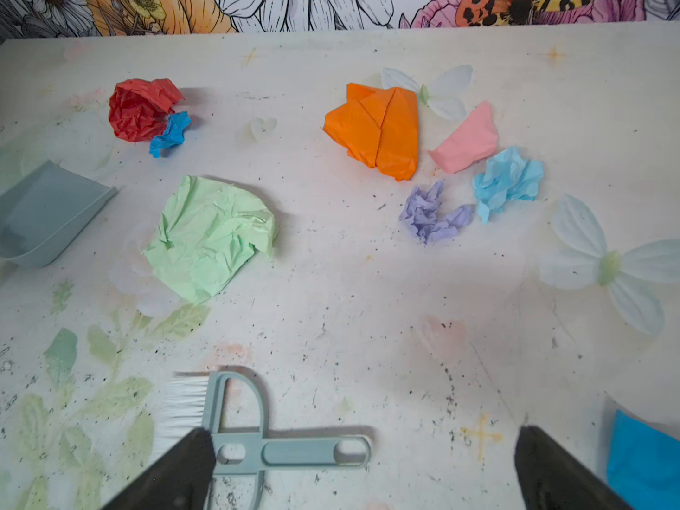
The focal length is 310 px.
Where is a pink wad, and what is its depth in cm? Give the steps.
Location: (470, 145)
Opposite edges: (443, 169), (493, 122)
Apparent size = √((493 - 443)² + (169 - 122)²) = 69 px
True size ≈ 6.8 cm
Distance from the camera = focal length · true size / apparent size = 310 · 6.8 / 69 = 30.6 cm
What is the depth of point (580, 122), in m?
0.30
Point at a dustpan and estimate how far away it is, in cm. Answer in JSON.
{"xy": [31, 222], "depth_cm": 35.9}
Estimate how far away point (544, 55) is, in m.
0.34
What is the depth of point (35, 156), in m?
0.41
